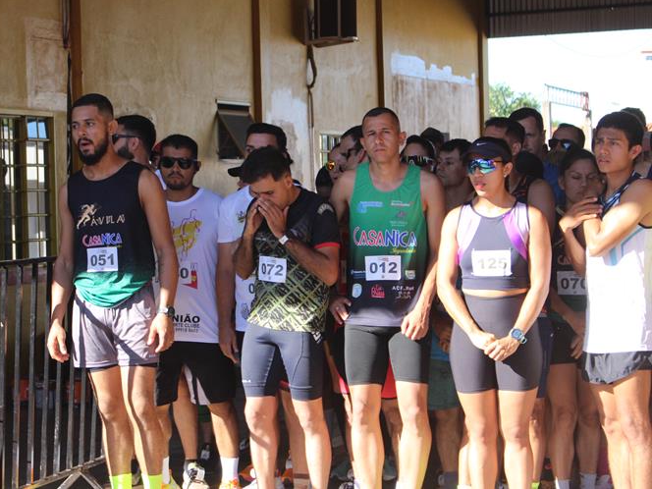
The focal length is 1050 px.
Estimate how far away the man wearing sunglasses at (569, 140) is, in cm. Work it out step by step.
Edge pixels: (548, 140), (585, 140)
True size: about 25.7 cm
Apparent size = 585 - 548 = 37 px
Depth = focal length * true size / apparent size = 1050 * 25.7 / 37 = 729.3 cm
